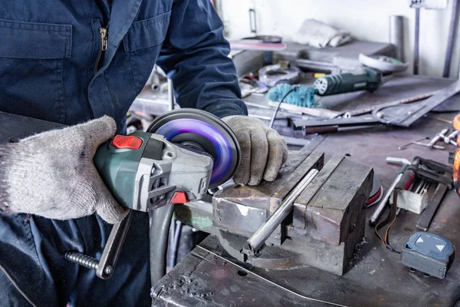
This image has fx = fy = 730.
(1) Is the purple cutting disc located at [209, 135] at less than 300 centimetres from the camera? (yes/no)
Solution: Yes.
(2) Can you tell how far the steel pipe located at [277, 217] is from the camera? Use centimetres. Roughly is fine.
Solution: The camera is separated from the steel pipe located at [277, 217] by 109 centimetres.
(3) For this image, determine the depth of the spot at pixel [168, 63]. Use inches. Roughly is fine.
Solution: In this image, the depth of the spot at pixel [168, 63] is roughly 63 inches.
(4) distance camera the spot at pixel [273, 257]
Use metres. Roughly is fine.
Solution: The spot at pixel [273, 257] has a depth from the camera of 1.16 metres.
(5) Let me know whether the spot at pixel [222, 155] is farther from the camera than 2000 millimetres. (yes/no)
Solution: No.
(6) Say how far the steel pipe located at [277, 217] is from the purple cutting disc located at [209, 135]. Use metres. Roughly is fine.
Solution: The steel pipe located at [277, 217] and the purple cutting disc located at [209, 135] are 0.19 metres apart.
